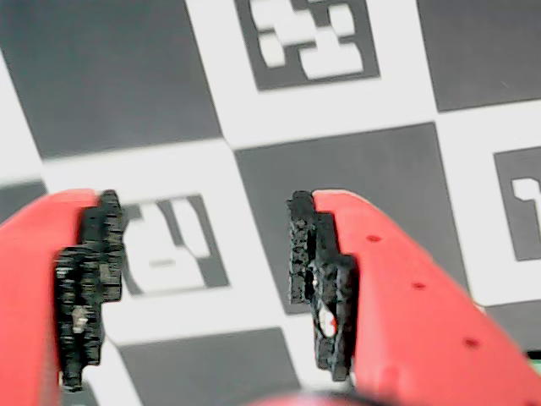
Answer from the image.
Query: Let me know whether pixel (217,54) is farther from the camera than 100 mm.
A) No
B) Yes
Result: B) Yes
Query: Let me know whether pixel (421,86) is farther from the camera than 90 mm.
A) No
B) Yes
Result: B) Yes
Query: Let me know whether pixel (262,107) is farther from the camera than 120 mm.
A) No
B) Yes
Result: B) Yes
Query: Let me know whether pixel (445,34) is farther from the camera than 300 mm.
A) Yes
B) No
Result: B) No
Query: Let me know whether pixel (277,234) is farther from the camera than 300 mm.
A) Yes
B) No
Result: B) No
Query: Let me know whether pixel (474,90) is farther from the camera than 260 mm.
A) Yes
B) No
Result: B) No
